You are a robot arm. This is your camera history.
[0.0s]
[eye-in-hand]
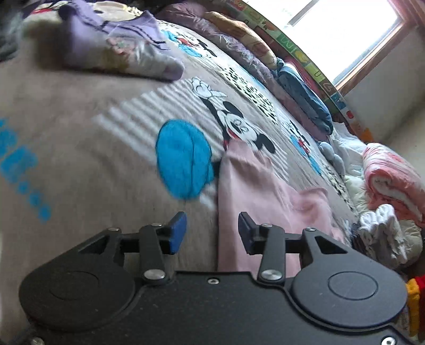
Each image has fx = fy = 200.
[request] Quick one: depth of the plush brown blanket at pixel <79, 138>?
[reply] 142 mm.
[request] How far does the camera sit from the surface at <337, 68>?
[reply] 1381 mm.
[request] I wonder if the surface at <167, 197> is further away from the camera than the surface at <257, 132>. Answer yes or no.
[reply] No.
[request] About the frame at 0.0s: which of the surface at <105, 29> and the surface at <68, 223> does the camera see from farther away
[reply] The surface at <105, 29>.
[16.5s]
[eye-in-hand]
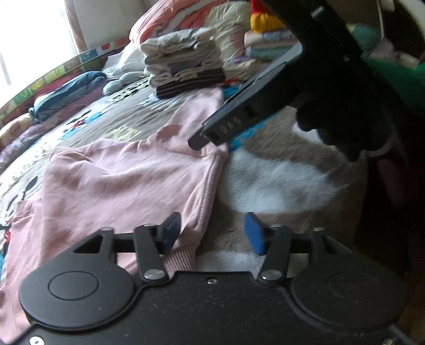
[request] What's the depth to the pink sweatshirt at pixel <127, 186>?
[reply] 225 mm.
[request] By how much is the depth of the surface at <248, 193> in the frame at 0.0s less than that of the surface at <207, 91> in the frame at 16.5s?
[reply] 222 mm.
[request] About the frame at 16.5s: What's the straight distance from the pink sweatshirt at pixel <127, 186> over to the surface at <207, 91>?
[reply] 311 mm.
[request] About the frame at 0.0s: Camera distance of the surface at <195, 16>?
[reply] 1002 mm.
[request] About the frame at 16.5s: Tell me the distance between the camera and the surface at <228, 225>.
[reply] 160 mm.
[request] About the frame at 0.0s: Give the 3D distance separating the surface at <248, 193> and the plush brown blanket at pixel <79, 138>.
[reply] 181 mm.
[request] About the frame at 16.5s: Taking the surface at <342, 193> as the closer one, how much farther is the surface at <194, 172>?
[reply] 61 mm.
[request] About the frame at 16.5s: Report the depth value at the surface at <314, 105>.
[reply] 125 mm.
